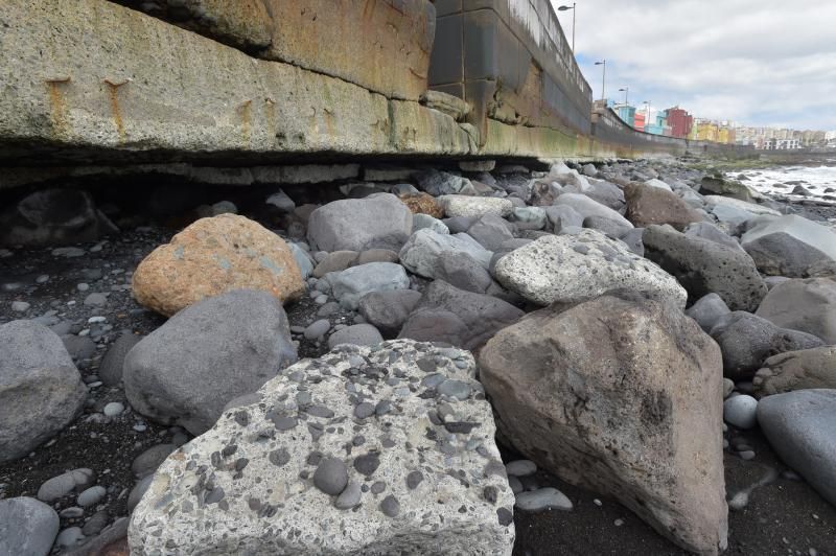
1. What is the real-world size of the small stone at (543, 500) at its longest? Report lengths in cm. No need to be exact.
Estimated 11 centimeters.
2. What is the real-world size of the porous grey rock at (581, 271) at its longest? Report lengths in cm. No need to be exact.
Estimated 56 centimeters.
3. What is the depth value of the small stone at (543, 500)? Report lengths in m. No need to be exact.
Close to 1.09 meters.
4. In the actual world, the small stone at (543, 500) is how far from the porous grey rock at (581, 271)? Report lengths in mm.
Approximately 744 millimeters.
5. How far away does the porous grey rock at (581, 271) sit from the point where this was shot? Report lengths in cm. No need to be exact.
163 centimeters.
